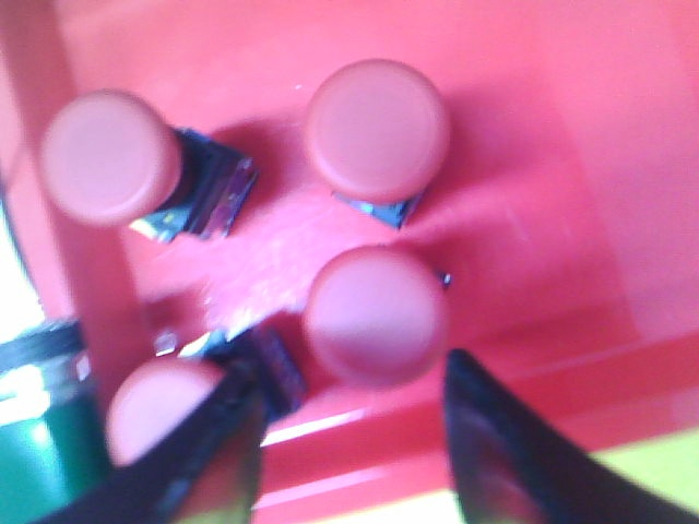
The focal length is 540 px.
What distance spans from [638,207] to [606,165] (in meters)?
0.020

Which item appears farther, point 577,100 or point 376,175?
point 577,100

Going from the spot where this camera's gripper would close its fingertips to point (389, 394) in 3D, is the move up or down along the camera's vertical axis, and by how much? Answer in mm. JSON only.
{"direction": "down", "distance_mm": 25}

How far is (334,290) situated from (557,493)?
0.083 m

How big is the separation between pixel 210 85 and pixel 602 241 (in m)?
0.169

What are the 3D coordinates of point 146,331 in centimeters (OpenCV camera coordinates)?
(-8.4, 3.4, 22.7)

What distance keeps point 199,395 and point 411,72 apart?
0.335 ft

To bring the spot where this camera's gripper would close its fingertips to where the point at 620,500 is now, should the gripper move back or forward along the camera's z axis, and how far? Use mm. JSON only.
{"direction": "back", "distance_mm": 53}

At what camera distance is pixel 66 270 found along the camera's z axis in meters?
0.206

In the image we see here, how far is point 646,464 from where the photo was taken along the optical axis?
0.202 metres

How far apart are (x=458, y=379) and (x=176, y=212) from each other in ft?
0.408

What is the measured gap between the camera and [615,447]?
0.572ft

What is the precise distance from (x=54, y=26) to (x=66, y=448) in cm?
17.8

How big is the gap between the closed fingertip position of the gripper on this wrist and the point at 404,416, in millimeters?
98

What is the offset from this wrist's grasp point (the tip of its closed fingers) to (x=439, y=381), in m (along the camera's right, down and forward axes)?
(0.014, -0.008, -0.019)

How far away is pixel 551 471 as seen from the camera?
0.070 metres

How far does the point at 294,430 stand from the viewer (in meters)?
0.218

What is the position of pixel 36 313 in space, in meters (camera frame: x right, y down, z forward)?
(-0.132, 0.028, 0.232)

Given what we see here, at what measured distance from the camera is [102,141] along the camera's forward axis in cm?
15.0

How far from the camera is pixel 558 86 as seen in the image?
20.8 centimetres

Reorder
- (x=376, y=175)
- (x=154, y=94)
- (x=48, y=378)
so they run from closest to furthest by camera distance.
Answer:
(x=376, y=175), (x=48, y=378), (x=154, y=94)

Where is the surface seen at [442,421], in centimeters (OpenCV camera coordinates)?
(1.7, 3.0, 9.4)

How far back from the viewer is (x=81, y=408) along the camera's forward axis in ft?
0.555

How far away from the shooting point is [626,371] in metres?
0.189

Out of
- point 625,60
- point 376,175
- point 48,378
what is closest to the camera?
point 376,175

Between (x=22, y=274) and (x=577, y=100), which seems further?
(x=22, y=274)
